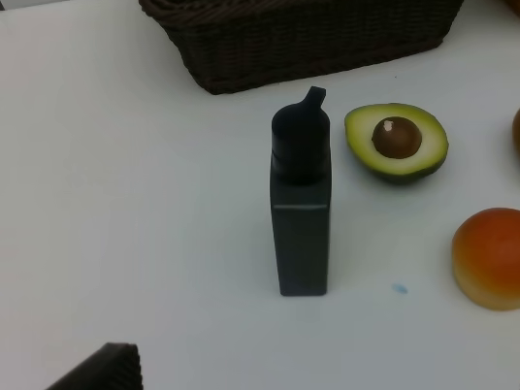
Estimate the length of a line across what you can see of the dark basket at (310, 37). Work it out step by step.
Actual size ≈ 26.2 cm
Edges: (169, 37), (443, 37)
Size in the image = 443 − 169 = 274 px
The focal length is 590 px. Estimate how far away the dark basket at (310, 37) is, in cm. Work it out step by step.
Depth = focal length × actual size / size in the image = 590 × 26.2 / 274 = 56.4 cm
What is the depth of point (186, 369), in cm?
39.2
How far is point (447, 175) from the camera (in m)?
0.498
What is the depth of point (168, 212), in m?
0.475
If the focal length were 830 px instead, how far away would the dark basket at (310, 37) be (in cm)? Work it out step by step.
Depth = focal length × actual size / size in the image = 830 × 26.2 / 274 = 79.4 cm
